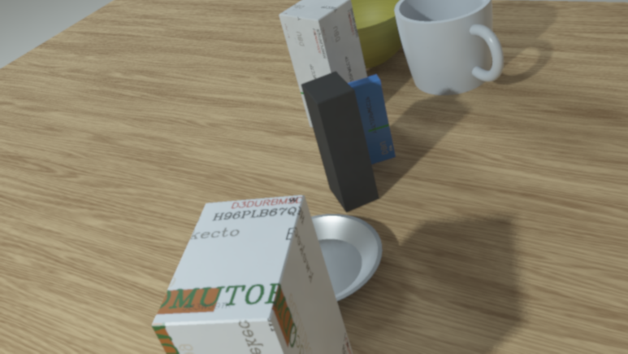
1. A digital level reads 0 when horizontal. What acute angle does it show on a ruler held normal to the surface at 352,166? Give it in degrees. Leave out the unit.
0
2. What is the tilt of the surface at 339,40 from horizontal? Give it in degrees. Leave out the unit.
90
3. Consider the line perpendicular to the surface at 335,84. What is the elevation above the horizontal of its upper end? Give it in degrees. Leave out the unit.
90
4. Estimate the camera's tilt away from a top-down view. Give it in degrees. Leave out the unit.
55
